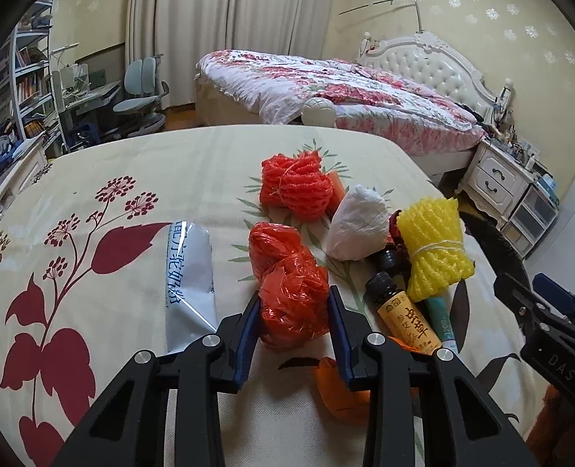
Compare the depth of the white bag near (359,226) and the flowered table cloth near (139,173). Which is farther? the flowered table cloth
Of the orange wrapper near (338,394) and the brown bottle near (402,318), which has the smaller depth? the orange wrapper
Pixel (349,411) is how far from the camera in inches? 3.5 inches
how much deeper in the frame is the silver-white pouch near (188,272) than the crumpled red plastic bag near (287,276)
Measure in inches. 1.1 inches
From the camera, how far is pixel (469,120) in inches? 44.1 inches
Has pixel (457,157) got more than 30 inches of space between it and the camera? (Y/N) Y
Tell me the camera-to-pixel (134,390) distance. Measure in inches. 1.8 inches
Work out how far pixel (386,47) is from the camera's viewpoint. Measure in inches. 73.5 inches
